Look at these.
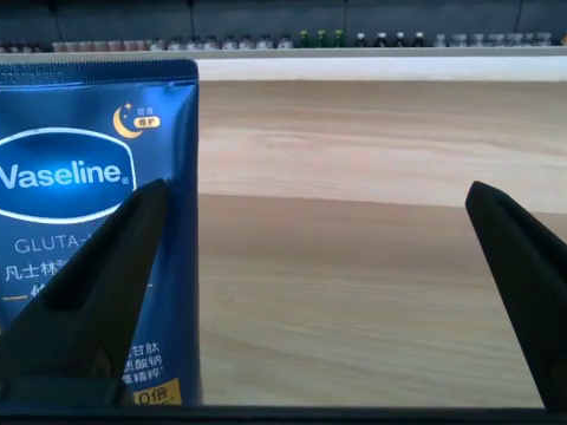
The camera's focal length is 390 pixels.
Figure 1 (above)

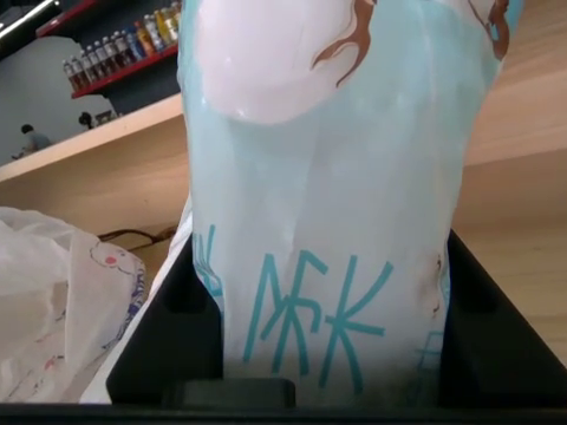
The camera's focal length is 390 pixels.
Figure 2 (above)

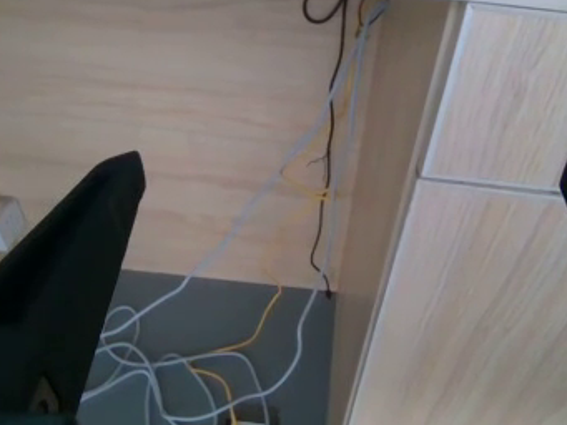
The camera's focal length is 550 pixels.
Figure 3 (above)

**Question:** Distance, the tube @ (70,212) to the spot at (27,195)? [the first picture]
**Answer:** They're about 0.5 in apart.

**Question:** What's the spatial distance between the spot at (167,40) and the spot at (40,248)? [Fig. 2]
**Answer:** About 73.0 in.

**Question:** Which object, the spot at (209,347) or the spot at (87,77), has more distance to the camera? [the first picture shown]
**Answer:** The spot at (209,347) is farther.

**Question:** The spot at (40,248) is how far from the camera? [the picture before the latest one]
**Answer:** That's 15.7 in.

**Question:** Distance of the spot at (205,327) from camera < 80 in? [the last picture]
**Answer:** Yes

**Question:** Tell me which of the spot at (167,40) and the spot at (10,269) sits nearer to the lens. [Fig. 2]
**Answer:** Going with the spot at (10,269).

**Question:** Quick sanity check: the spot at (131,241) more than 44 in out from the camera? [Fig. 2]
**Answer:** No

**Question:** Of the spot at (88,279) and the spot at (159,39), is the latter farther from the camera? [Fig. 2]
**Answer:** Yes

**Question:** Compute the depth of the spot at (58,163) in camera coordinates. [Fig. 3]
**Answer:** Its depth is about 44.5 in.

